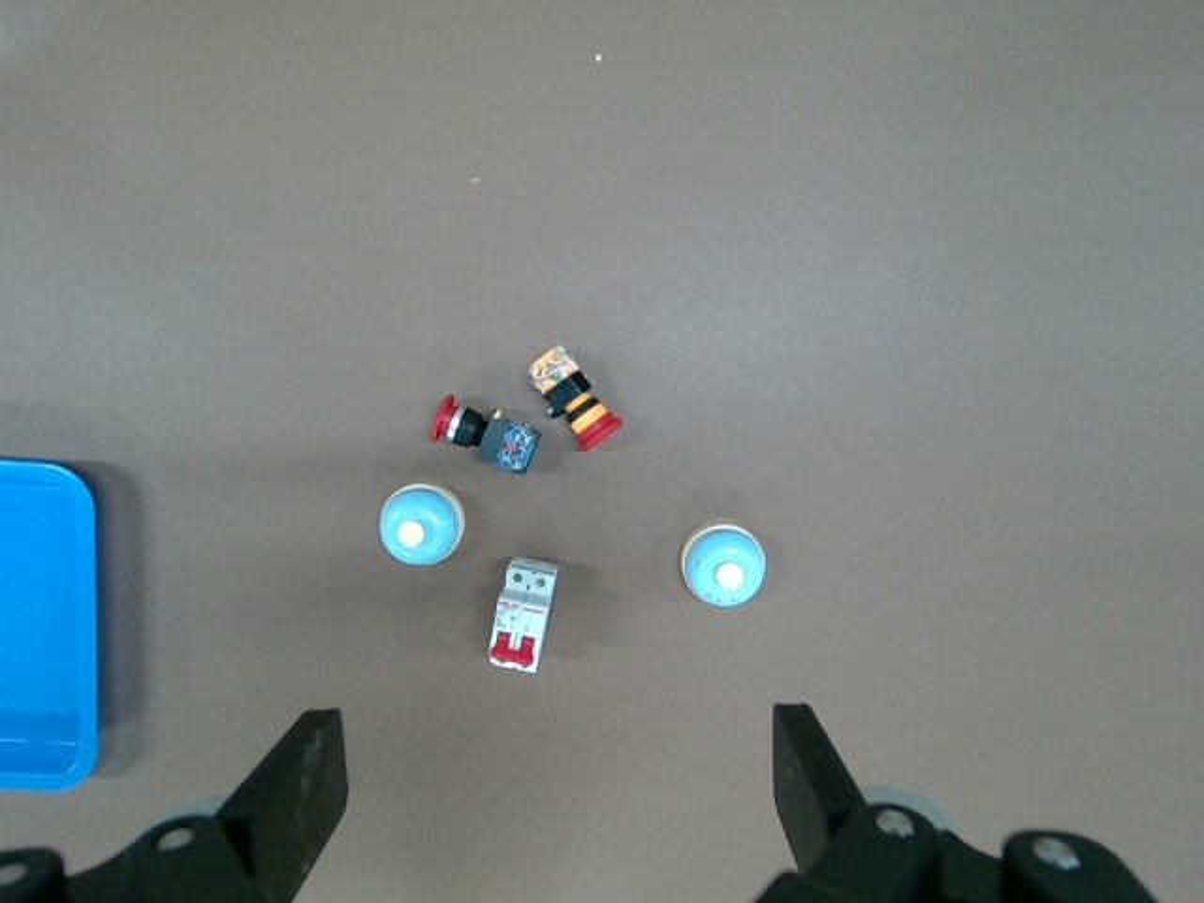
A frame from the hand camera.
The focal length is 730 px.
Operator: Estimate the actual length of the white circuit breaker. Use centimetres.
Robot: 7.9 centimetres.
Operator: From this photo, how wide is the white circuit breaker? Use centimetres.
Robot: 3.5 centimetres.
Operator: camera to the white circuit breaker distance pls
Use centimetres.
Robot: 52.2 centimetres.
